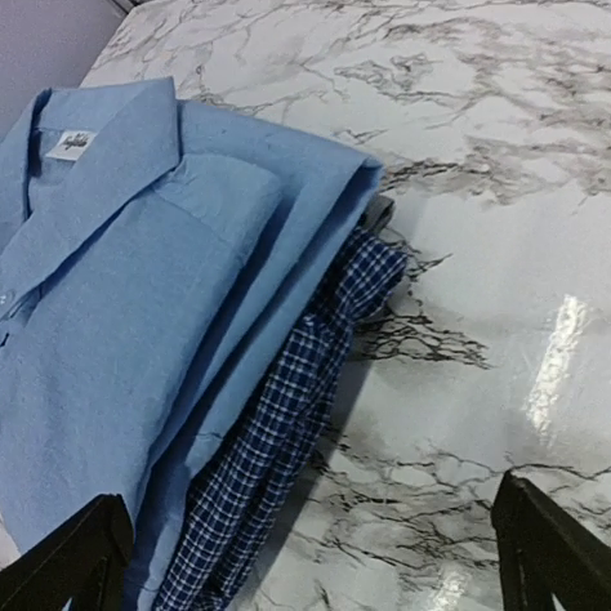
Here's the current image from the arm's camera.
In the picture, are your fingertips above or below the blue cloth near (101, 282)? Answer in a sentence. In the picture, the fingertips are below the blue cloth near (101, 282).
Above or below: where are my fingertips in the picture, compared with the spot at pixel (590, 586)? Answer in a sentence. The fingertips appear above the spot at pixel (590, 586) in the picture.
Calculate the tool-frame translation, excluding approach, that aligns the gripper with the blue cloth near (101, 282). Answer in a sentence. Move the gripper 7.7 cm to the left and 2.2 cm up.
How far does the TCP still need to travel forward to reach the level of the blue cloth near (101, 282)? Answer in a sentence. Along where the gripper points, the separation between its tips and the blue cloth near (101, 282) is 8.6 cm.
